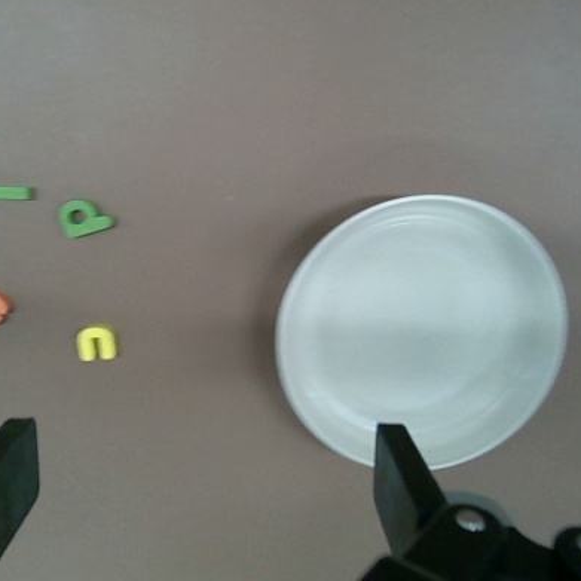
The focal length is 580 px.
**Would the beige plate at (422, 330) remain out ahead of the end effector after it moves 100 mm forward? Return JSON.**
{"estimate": true}

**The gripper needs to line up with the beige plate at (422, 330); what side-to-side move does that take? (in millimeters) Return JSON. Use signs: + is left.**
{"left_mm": -137}

